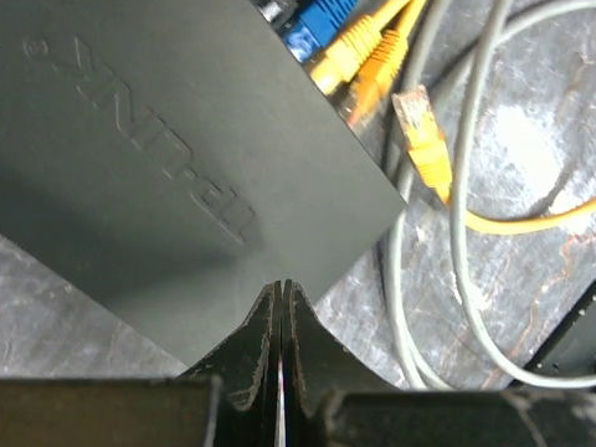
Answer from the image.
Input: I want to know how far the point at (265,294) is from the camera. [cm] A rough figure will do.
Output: Close to 13 cm.
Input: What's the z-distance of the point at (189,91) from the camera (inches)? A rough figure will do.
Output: That's 6 in.
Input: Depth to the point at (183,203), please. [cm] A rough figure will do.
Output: Close to 15 cm.
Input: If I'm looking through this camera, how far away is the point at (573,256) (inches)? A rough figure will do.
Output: I'd estimate 11 in.
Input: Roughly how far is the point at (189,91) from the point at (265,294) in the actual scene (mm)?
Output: approx 64 mm
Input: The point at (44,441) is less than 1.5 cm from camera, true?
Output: nope
